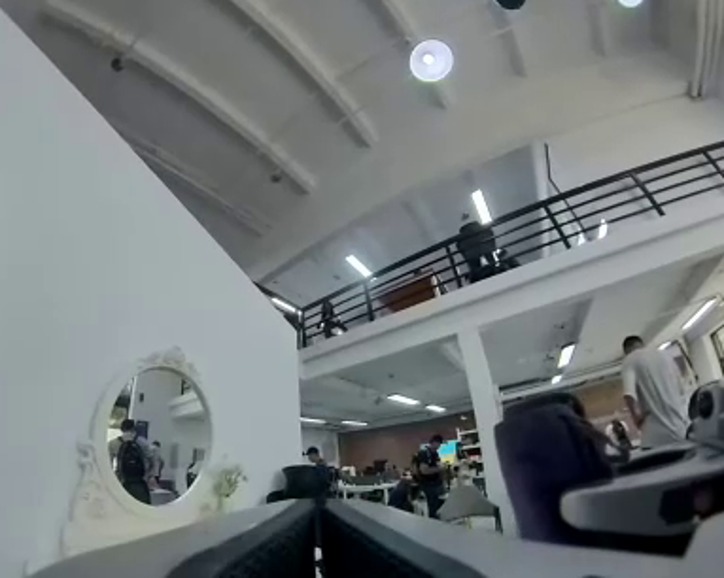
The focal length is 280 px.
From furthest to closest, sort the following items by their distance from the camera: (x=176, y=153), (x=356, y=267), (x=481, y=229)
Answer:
(x=356, y=267), (x=176, y=153), (x=481, y=229)

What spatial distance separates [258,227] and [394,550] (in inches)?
264.07

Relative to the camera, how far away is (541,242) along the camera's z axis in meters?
3.609

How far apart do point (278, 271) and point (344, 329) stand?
90.85 inches

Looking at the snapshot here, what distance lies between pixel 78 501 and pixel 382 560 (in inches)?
45.74

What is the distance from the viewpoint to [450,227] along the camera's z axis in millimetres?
6053

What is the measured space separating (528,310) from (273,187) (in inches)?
198.14

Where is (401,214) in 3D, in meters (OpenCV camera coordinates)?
(0.778, -1.459, 5.690)

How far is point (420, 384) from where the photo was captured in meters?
5.773

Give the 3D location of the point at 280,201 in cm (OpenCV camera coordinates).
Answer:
(-167.1, -192.1, 596.1)

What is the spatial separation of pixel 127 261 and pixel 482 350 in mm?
3119

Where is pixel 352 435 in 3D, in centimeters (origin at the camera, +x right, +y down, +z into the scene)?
(-16.9, 397.6, 709.0)

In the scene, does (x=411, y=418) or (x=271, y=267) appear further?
(x=411, y=418)

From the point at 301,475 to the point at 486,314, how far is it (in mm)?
2578

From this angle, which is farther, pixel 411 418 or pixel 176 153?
pixel 411 418

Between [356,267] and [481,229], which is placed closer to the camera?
[481,229]

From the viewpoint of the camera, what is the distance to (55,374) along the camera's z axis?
24.09 inches

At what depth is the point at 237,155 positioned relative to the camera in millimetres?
4983

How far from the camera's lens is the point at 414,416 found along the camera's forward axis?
287.63 inches

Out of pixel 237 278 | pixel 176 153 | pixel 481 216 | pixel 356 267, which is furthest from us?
pixel 356 267

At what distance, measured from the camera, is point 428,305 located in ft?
11.481

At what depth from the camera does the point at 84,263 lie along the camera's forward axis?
34.37 inches

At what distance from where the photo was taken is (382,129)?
5.262 m
